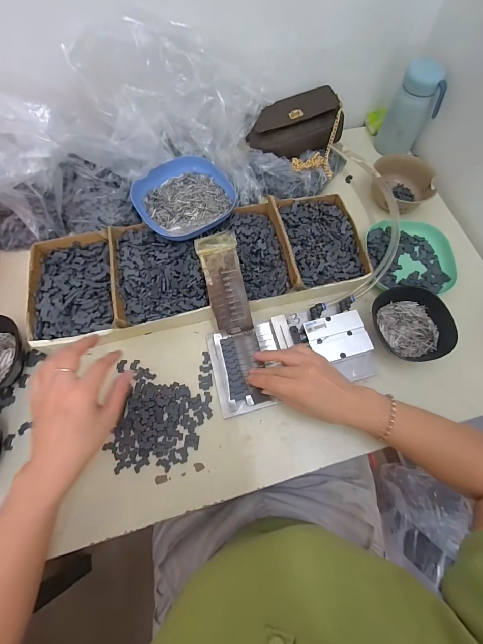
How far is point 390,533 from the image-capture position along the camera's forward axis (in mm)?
539

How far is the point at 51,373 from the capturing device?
1.046ft

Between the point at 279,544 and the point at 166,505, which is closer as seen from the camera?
the point at 279,544

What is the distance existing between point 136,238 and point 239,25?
0.396 meters

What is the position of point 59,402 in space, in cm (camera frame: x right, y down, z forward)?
(-16.9, 7.4, 30.4)

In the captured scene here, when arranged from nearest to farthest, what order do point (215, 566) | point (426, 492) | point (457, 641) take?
point (457, 641), point (215, 566), point (426, 492)

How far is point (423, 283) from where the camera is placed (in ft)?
1.487

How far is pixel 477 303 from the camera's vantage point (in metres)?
0.459

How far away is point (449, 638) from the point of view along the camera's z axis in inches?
8.33

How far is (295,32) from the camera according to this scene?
0.472m

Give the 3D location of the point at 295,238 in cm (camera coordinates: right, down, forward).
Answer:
(8.5, -13.2, 45.7)

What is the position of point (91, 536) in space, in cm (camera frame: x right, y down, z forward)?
(-16.6, 23.8, 36.8)

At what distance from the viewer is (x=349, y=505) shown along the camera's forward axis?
501 mm

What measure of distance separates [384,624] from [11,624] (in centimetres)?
30.9

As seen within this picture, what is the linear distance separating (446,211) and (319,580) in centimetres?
58.8

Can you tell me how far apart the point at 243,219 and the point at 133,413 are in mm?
320

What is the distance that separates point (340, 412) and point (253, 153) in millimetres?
439

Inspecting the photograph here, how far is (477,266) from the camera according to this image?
479 mm

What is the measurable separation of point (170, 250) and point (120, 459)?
0.929 ft

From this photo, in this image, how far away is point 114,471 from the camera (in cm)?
39.0

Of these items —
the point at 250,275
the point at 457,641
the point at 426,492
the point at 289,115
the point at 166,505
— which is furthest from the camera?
the point at 426,492

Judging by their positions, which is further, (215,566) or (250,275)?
(250,275)

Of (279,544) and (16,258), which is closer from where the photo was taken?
(279,544)
